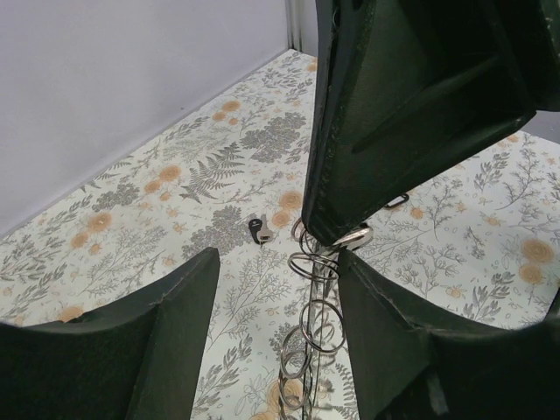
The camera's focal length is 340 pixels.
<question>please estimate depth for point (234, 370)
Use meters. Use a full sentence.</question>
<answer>The z-distance from the camera to point (234, 370) is 0.407 meters.</answer>
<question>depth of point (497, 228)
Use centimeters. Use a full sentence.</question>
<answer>Looking through the camera, point (497, 228) is about 48.9 centimeters away.</answer>
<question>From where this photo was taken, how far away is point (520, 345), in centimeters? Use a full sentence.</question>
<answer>Point (520, 345) sits 4.1 centimeters from the camera.</answer>
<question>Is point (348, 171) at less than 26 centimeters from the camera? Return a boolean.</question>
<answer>True</answer>
